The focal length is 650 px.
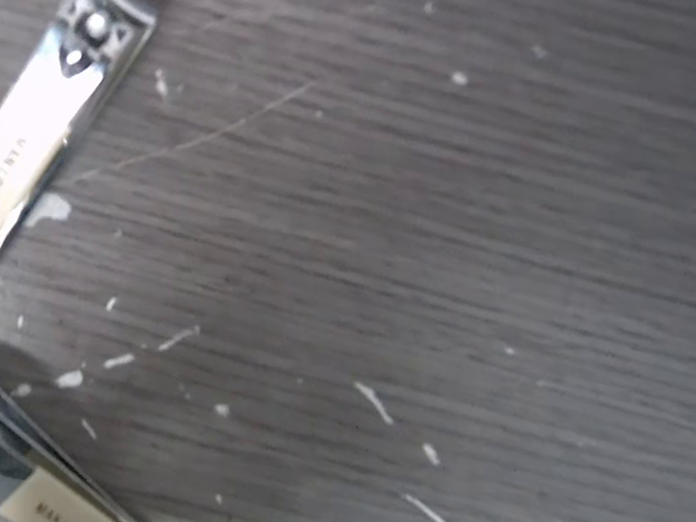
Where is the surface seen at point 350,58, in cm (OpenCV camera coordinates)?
(0.0, -2.8, 10.3)

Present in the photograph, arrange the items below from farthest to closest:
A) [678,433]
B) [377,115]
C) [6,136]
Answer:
1. [678,433]
2. [377,115]
3. [6,136]

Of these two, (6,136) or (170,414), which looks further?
(170,414)

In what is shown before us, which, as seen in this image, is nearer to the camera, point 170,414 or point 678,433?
point 170,414

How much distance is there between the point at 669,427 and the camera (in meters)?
0.134

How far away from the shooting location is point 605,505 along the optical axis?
136 millimetres

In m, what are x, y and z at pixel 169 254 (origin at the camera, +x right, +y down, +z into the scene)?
(-0.028, -0.001, 0.103)

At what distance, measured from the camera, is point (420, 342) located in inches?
4.67

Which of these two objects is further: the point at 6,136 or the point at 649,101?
the point at 649,101

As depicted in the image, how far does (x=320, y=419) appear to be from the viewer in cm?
11.7

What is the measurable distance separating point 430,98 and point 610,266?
39mm

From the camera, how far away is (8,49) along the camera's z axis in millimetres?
88

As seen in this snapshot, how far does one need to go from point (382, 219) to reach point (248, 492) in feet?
0.162

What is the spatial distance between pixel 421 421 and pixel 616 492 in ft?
0.117

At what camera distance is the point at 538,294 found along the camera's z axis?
12.2 cm

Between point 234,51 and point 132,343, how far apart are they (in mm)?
47

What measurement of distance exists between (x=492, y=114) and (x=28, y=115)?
70mm

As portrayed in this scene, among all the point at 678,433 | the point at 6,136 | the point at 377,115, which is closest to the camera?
the point at 6,136

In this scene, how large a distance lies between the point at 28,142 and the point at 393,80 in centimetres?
5.6

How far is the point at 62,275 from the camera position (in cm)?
9.8

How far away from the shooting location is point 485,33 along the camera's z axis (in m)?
0.108

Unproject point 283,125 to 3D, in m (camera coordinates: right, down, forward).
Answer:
(-0.010, -0.020, 0.103)

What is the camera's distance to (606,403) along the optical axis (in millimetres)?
130
